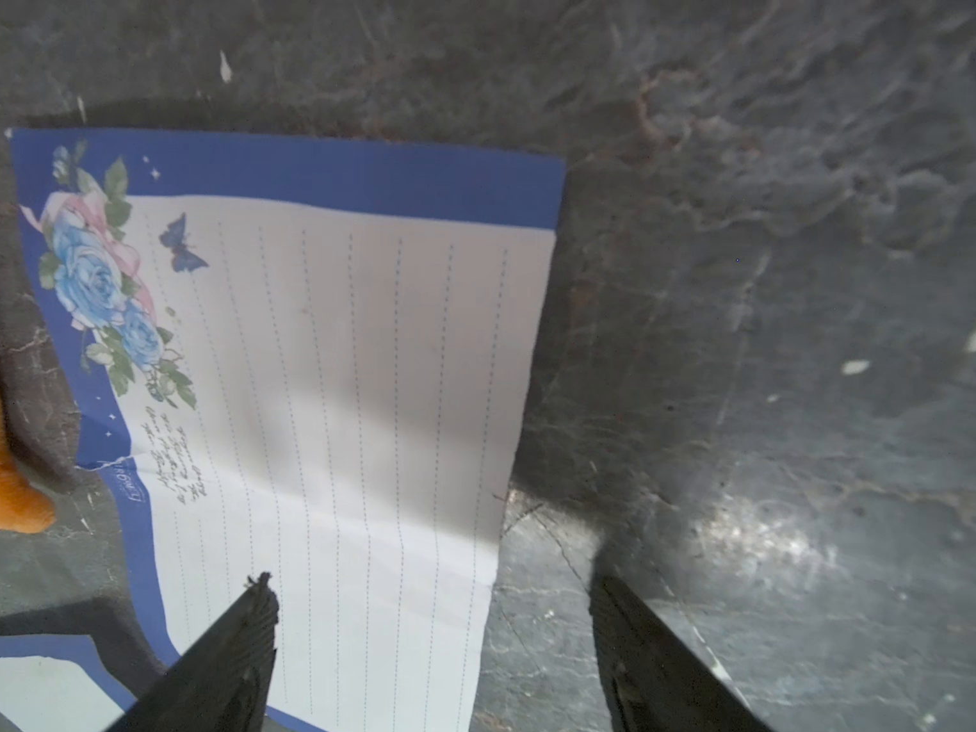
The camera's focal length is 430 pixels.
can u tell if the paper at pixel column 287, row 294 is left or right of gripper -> Left!
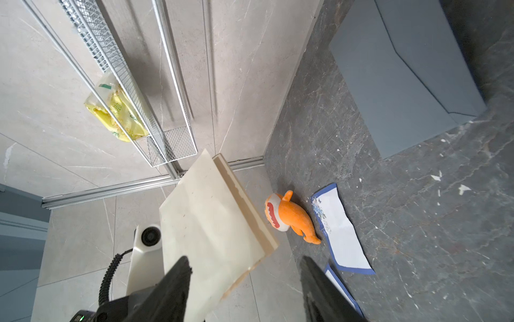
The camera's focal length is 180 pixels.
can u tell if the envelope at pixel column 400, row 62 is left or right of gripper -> Right!
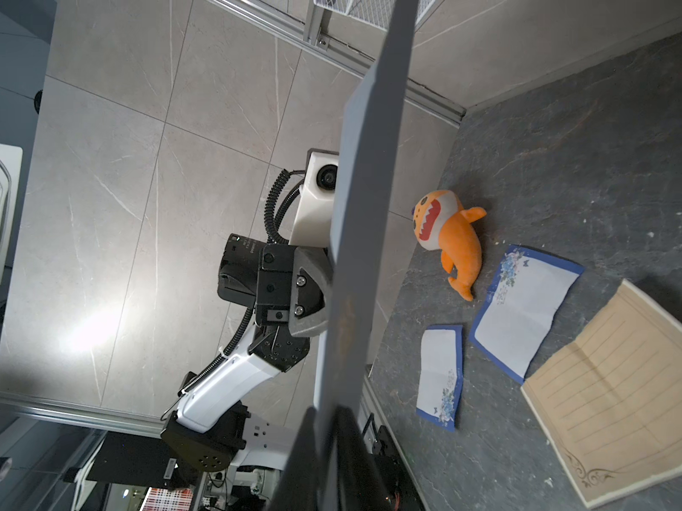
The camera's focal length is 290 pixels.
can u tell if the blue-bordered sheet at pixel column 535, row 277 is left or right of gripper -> Right!
